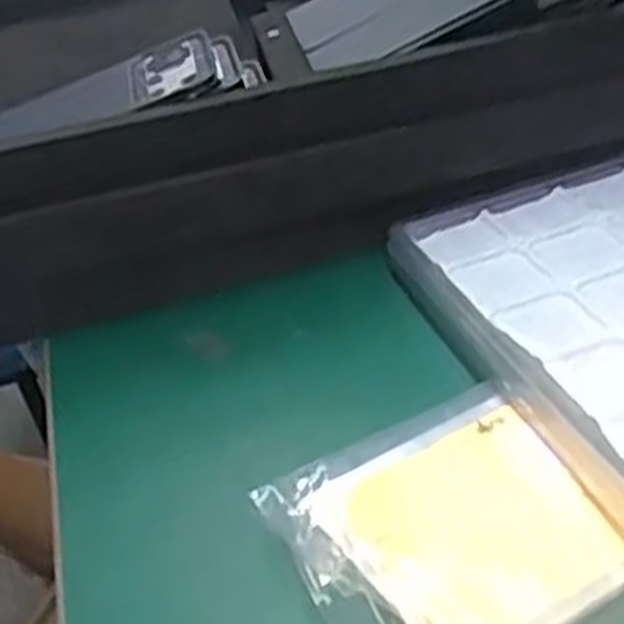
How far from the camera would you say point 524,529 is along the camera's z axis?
0.38 meters

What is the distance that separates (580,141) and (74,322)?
0.28 metres

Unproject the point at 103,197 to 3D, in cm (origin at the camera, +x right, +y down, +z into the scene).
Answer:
(-10.3, -5.7, 51.7)

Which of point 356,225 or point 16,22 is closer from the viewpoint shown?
point 356,225

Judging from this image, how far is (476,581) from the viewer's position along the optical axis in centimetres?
36.7

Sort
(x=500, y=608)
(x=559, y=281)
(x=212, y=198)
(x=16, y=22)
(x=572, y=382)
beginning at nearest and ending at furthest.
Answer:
(x=500, y=608)
(x=572, y=382)
(x=559, y=281)
(x=212, y=198)
(x=16, y=22)

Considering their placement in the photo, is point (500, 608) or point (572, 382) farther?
point (572, 382)

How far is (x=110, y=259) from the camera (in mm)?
529

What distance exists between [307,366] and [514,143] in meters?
0.16

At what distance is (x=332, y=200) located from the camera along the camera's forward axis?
0.53m

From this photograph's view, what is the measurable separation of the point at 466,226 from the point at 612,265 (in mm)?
80

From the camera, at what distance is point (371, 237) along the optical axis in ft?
1.77

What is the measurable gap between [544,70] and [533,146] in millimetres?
40

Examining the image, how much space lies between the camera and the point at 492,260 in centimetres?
49.8

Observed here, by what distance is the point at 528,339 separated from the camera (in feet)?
1.46

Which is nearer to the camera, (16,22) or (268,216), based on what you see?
(268,216)

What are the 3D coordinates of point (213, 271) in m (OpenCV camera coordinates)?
(-0.051, -0.021, 0.540)

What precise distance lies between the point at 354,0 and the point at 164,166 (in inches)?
6.86

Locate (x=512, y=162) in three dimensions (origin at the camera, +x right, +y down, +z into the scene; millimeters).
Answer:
(103, -77, 537)

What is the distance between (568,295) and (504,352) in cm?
4.5

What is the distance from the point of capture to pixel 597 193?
53.8 cm

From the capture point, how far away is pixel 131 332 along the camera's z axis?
1.763ft

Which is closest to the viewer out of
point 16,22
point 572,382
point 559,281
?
point 572,382
